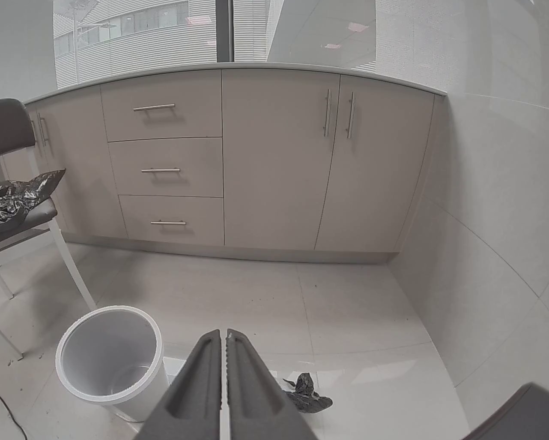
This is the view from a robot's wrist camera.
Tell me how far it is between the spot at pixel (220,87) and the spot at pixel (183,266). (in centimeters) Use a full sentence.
The estimated distance from the spot at pixel (183,266) to the spot at pixel (220,87) is 73.7 cm.
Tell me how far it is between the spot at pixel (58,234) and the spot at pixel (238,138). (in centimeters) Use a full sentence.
The estimated distance from the spot at pixel (238,138) to the spot at pixel (58,234) is 62.8 cm.
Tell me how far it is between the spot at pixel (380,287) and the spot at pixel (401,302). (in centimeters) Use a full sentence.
The estimated distance from the spot at pixel (401,302) to the spot at pixel (380,287) is 11.3 cm.
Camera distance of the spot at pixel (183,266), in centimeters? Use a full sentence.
The spot at pixel (183,266) lies at roughly 91.7 cm from the camera.
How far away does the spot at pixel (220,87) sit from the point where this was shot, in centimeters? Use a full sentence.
The depth of the spot at pixel (220,87) is 61.4 cm.
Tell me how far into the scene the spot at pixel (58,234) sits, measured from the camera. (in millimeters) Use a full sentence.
The range from the camera to the spot at pixel (58,234) is 422 mm.
